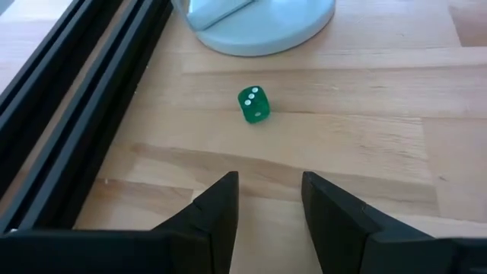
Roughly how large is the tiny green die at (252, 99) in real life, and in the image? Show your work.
Real size ≈ 1.8 cm
Edge pixels: (247, 87), (261, 120)
Size in pixels = √((261 − 247)² + (120 − 87)²) = 36 px
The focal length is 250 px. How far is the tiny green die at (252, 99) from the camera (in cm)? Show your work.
Depth = focal length × real size / size in pixels = 250 × 1.8 / 36 = 12.5 cm
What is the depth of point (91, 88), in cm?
14.1
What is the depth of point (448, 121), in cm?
11.7
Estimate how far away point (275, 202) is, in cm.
11.1
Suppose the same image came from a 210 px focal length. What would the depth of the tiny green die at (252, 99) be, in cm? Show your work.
Depth = focal length × real size / size in pixels = 210 × 1.8 / 36 = 10.5 cm
